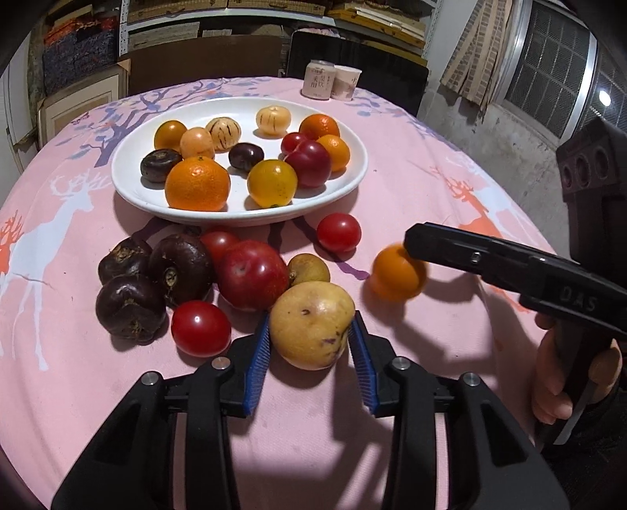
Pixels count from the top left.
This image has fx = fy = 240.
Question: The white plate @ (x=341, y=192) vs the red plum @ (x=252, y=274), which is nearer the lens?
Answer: the red plum

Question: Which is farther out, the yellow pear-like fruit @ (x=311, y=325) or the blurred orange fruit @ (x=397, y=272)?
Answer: the blurred orange fruit

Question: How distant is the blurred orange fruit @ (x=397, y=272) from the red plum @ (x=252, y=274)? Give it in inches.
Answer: approx. 3 in

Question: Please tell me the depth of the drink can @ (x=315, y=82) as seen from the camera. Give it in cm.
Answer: approx. 42 cm

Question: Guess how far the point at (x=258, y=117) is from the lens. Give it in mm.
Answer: approx. 246 mm

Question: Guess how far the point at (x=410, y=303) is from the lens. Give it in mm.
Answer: approx. 158 mm

